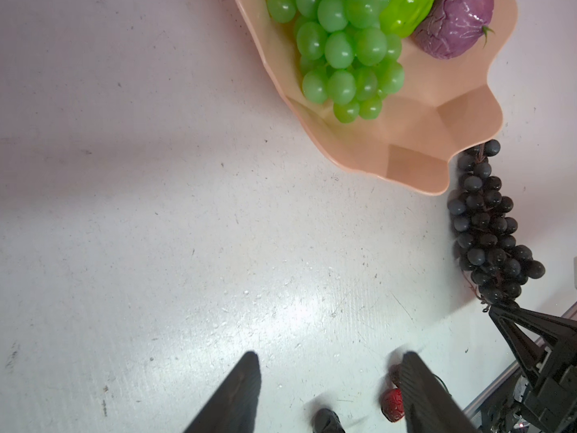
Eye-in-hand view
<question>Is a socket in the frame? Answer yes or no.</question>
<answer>No</answer>
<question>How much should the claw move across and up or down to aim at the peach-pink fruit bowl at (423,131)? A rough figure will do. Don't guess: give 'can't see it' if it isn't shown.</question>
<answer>Right 9 centimeters; up 4 centimeters</answer>
